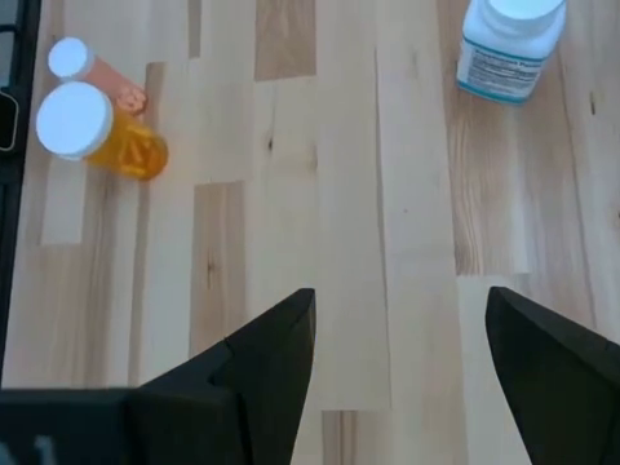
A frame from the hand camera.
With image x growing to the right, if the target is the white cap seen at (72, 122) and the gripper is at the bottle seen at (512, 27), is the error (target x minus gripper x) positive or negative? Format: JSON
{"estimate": "negative"}
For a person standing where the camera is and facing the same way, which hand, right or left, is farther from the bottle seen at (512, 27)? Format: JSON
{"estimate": "left"}
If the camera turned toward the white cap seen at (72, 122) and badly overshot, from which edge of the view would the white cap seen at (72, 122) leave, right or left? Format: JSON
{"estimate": "right"}
